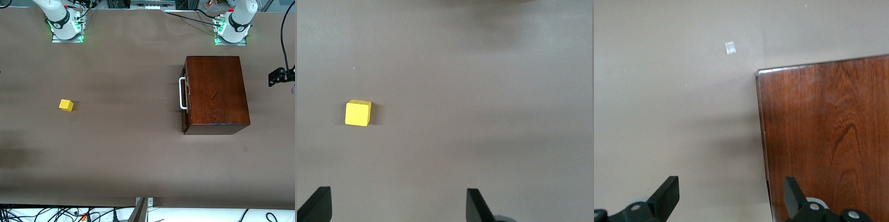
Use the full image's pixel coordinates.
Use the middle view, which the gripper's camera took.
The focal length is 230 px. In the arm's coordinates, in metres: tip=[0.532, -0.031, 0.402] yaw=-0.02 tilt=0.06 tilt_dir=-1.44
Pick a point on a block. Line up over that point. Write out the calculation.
Block: at (357, 113)
Going straight down, the gripper lands at: (408, 104)
Error right in the picture ≈ -0.114 m
Error up in the picture ≈ -0.008 m
Picture right, in the arm's axes = (cos(yaw), sin(yaw)) = (cos(-0.02), sin(-0.02)) = (1.000, -0.020)
Picture up, in the arm's axes = (-sin(yaw), cos(yaw)) = (0.020, 1.000)
Move = error right × picture right + error up × picture up = -0.114 × (1.000, -0.020) + (-0.008) × (0.020, 1.000) = (-0.114, -0.006) m
Goal = tip + move = (0.532, -0.031) + (-0.114, -0.006) = (0.418, -0.037) m
Distance to move = √((-0.114)² + (-0.006)²) = 0.114 m
Lined up before moving (within 0.02 m)? 0.114 ≥ 0.02, so no
